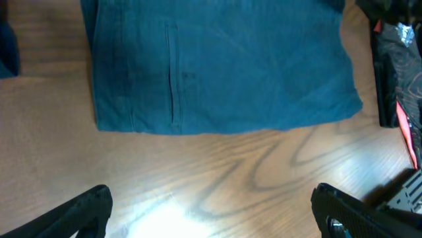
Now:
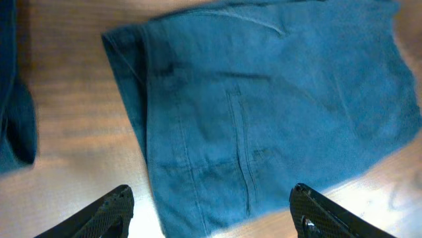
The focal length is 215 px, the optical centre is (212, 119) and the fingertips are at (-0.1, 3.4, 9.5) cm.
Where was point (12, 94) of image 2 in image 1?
out of view
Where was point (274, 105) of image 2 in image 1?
[206, 42]
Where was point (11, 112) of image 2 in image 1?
out of view
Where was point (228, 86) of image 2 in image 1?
[167, 21]
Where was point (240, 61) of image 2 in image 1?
[181, 8]
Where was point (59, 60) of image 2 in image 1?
[29, 8]
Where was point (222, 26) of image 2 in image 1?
out of view
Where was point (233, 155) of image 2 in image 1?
[164, 72]
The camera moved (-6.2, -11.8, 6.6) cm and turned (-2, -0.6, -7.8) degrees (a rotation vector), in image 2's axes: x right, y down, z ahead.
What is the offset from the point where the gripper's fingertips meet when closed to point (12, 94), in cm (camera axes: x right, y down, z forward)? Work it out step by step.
In image 1: out of view, so can't triangulate
Estimated depth ≈ 16.1 cm
Right of the camera ≈ -15.2 cm
Down from the camera ≈ -1.9 cm
From the fingertips = (right, down, depth) - fingertips = (-15.2, -1.9, 16.1) - (-0.1, 3.4, 9.5) = (-15.1, -5.3, 6.6) cm
Between the fingers? no
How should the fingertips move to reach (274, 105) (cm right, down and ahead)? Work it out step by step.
In image 1: (206, 42)
Lens distortion: small
Corrected for the turn = (206, 42) rotated by (2, 0.6, 7.8) degrees = (219, 33)
Shift in y = 33 - 105 = -72 px
Pixels from centre = 33 - 119 = -86 px
Depth = (focal length × move down - pixels from centre × move ahead) / shift = (215 × (-11.8) - (-86) × 6.6) / (-72) = (-2537 - (-567.6)) / (-72) = -1969.4 / (-72) = 27.4 cm
Right of the camera = (x - centre x) × depth / focal length = (274 - 212) × 27.4 / 215 = 7.9 cm
Down from the camera = (y - centre y) × depth / focal length = (105 - 119) × 27.4 / 215 = -1.8 cm
From the fingertips = (right, down, depth) - fingertips = (7.9, -1.8, 27.4) - (-0.1, 3.4, 9.5) = (8.0, -5.2, 17.9) cm
Between the fingers? no
